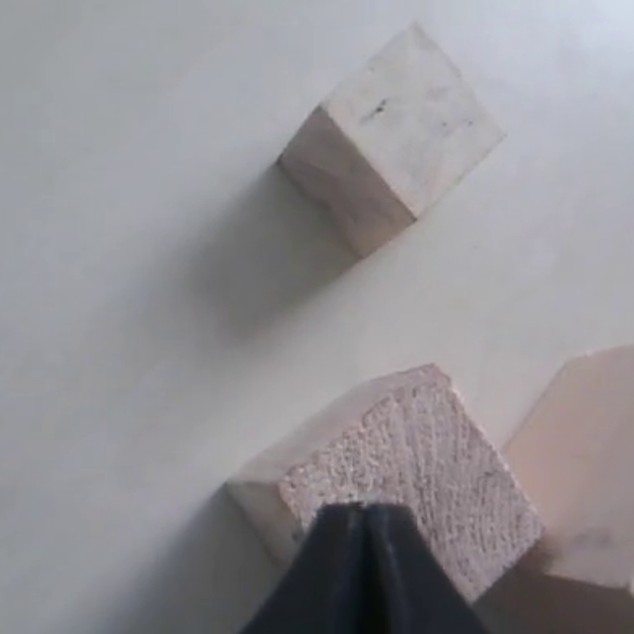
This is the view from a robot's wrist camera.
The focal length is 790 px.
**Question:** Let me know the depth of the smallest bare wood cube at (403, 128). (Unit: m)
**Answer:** Roughly 0.204 m.

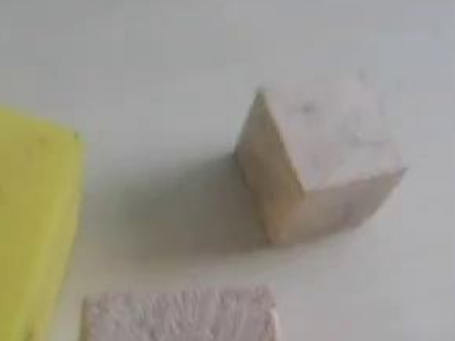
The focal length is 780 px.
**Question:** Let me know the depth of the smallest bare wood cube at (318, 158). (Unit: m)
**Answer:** Roughly 0.241 m.

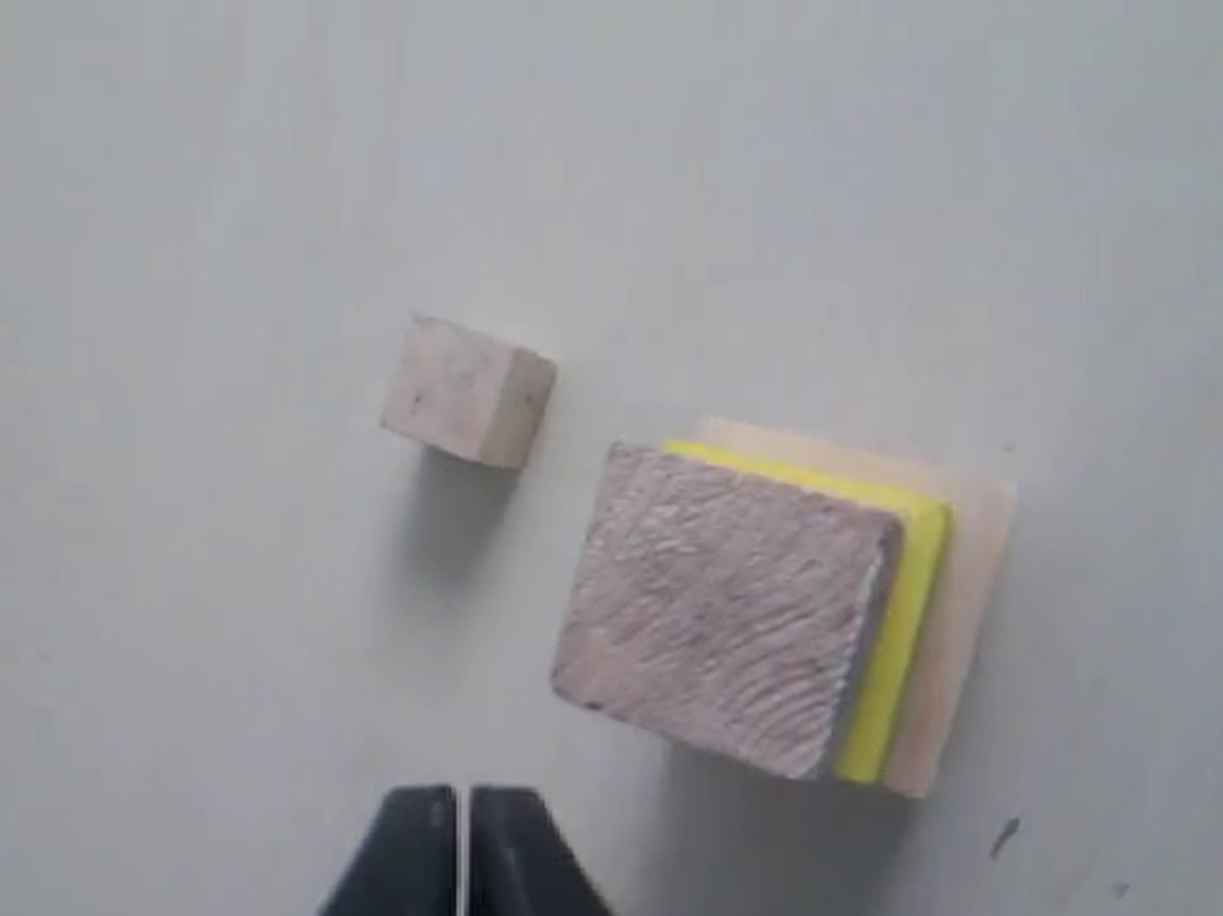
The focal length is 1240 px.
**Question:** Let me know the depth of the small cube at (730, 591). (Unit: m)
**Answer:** Roughly 0.212 m.

